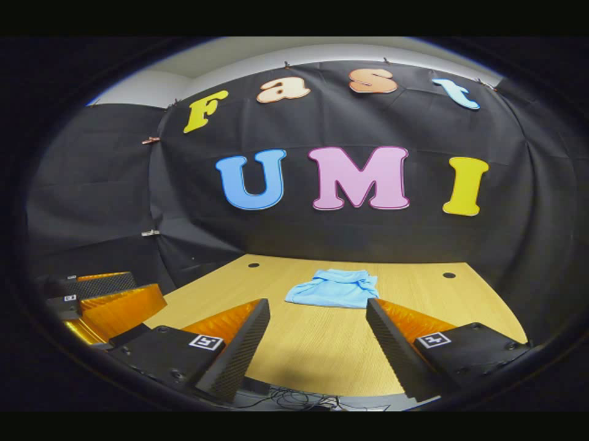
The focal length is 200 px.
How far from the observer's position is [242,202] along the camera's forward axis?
0.85 metres

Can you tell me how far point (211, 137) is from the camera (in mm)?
766

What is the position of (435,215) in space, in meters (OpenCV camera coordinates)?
(0.547, -0.025, 0.623)

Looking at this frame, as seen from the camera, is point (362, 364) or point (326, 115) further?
point (326, 115)

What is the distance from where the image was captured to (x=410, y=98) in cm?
50.1

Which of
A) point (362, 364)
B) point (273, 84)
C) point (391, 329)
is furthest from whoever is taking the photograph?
point (273, 84)

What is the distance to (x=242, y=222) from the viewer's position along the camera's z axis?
89.1 centimetres

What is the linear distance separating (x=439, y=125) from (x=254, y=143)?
2.499 ft

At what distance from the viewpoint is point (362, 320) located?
1.521 feet

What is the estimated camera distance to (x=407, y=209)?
0.66 m

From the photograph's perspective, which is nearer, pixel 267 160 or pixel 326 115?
pixel 326 115

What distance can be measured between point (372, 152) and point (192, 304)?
3.069 feet

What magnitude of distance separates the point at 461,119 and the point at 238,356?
3.031 ft

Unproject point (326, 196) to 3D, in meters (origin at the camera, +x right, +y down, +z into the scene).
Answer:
(0.124, -0.106, 0.760)

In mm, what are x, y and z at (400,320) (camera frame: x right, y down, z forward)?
(71, 78, 103)

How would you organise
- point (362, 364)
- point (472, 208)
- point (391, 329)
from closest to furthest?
1. point (391, 329)
2. point (362, 364)
3. point (472, 208)

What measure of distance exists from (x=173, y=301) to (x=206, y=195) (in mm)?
548

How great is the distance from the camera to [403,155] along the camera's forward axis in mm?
599

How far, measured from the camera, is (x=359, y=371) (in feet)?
0.91

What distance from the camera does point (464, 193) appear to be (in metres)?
0.55

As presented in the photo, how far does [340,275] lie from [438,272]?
463mm

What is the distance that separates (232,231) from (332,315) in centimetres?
62.3

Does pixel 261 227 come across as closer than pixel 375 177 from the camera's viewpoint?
No
